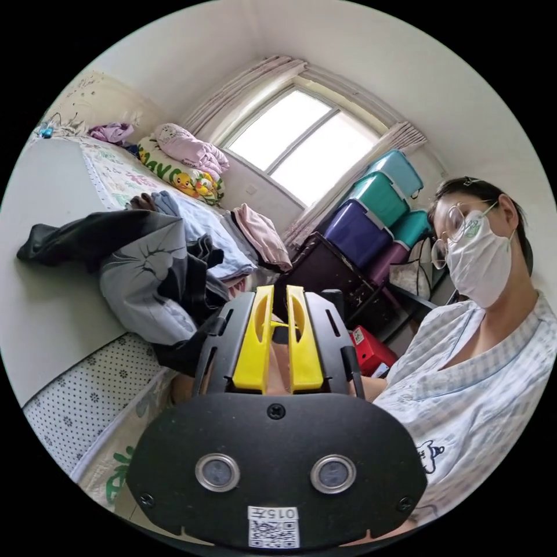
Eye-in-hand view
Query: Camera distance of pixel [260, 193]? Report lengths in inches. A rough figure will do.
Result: 68in
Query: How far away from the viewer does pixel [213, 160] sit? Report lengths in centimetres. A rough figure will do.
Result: 120cm
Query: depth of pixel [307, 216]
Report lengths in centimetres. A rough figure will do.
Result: 157cm
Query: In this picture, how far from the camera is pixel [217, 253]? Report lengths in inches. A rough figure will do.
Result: 17in
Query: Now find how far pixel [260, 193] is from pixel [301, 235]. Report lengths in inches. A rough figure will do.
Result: 30in
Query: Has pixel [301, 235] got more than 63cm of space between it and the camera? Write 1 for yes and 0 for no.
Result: 1
